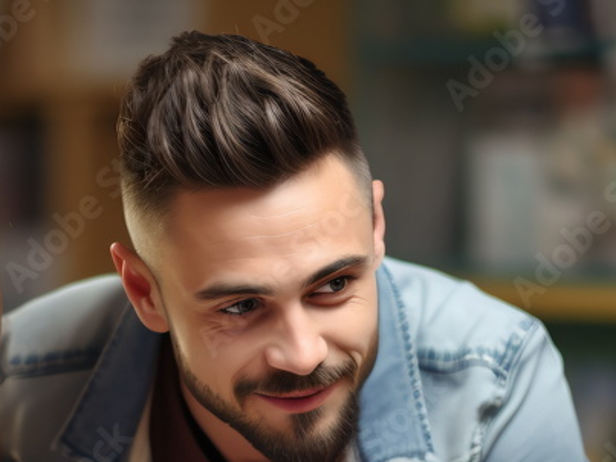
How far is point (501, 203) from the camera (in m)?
3.695
